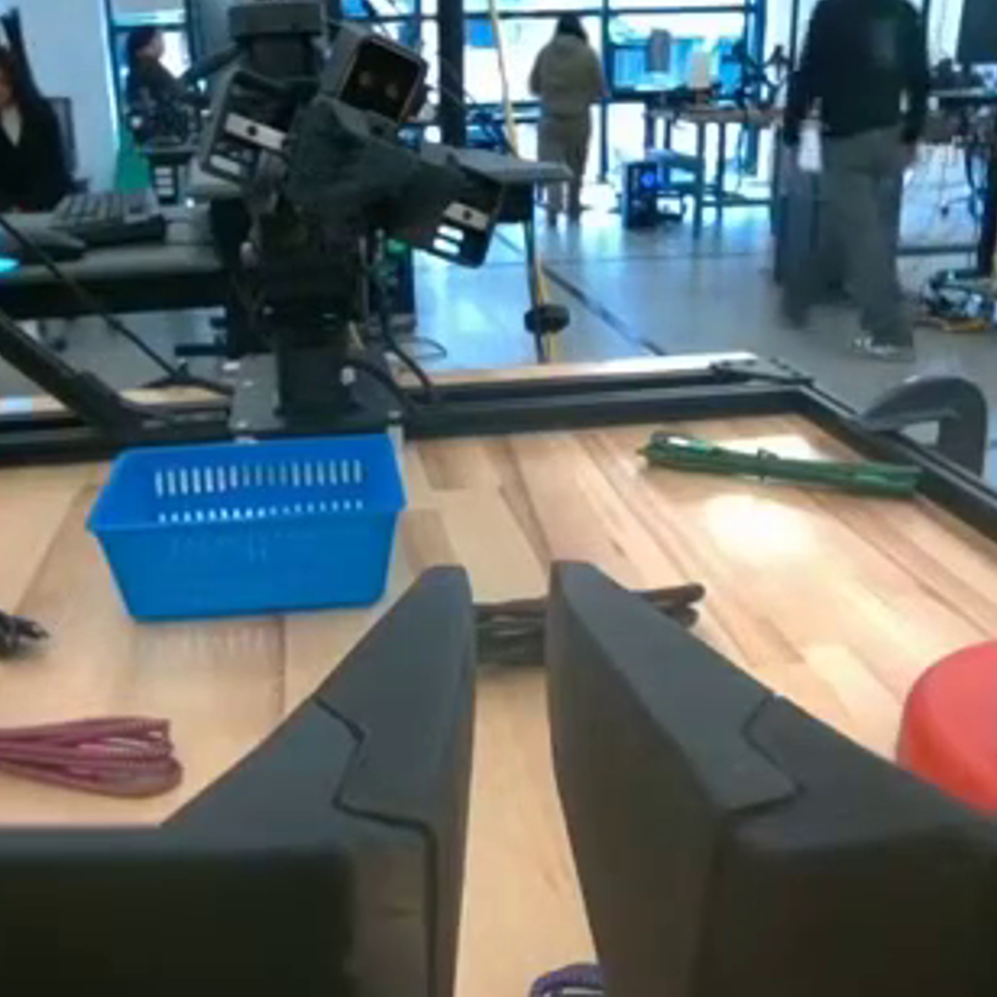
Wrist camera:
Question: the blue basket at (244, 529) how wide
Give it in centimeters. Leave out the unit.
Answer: 13.9

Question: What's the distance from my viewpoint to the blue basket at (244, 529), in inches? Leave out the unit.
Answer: 19.6

